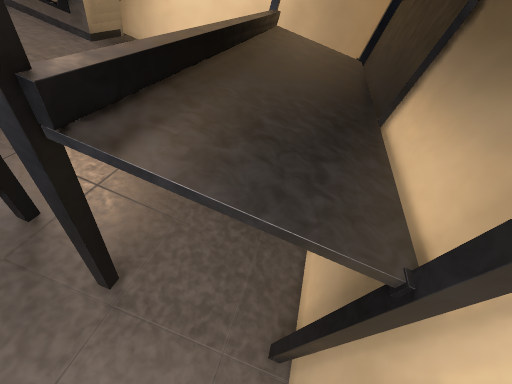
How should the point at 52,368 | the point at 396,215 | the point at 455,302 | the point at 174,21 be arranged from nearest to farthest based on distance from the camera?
the point at 455,302 < the point at 396,215 < the point at 52,368 < the point at 174,21

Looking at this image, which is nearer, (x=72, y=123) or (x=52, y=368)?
(x=72, y=123)

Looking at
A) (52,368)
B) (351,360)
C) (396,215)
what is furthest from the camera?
(52,368)

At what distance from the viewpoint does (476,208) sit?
458 mm

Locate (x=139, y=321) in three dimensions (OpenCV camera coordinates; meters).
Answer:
(-0.482, 0.536, 0.907)

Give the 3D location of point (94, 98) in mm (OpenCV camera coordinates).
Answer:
(-334, -193, 454)

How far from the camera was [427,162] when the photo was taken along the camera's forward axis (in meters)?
0.66

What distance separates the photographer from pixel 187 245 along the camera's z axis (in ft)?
3.88

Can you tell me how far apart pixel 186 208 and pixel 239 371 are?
849 millimetres

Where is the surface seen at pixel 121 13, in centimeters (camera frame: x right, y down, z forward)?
(-165.7, -219.9, 270.3)

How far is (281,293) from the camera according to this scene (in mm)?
1154

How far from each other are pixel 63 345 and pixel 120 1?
3.49m

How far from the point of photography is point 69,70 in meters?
0.39

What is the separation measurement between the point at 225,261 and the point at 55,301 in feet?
2.32

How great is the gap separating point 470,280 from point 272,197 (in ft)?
1.06

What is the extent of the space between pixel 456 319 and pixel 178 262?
104.5 centimetres

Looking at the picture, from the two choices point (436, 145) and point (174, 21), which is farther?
point (174, 21)

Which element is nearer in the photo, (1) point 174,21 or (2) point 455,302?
(2) point 455,302

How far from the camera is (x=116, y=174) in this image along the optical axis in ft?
4.46

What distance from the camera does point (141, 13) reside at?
264.0 cm

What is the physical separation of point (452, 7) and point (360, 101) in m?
0.41

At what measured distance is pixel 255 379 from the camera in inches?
34.98

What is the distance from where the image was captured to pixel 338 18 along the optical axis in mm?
2167
